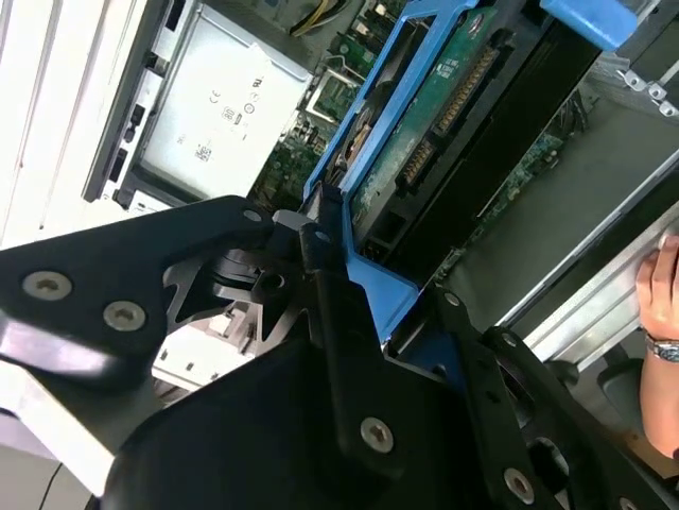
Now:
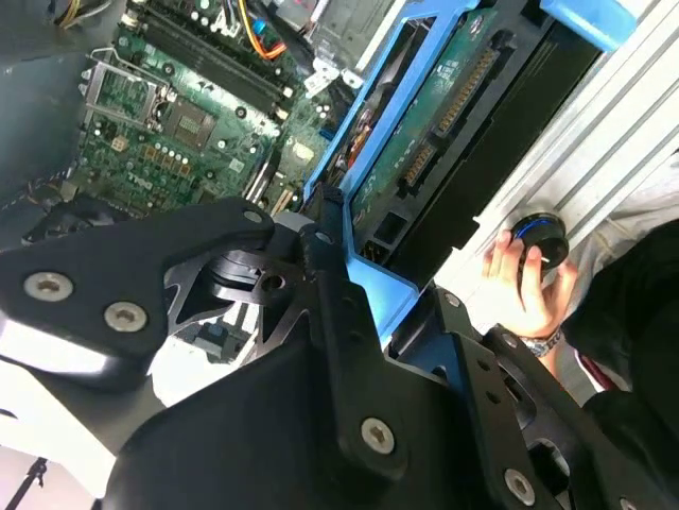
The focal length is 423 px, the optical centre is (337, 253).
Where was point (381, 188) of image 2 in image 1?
moved
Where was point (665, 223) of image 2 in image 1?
out of view
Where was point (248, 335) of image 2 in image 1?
hidden
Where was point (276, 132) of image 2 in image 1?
hidden
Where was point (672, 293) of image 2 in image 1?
out of view
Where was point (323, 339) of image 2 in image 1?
on the gripper
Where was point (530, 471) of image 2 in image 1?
on the gripper
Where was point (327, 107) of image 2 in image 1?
hidden
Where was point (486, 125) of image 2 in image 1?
moved
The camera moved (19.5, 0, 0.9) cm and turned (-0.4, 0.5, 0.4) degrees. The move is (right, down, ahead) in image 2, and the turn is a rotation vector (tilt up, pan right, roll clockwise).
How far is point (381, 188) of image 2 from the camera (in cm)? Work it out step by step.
In image 1: it moved, so can't triangulate
Estimated depth: about 12.8 cm
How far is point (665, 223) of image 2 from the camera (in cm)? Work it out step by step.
In image 1: out of view, so can't triangulate
Estimated depth: about 71.0 cm
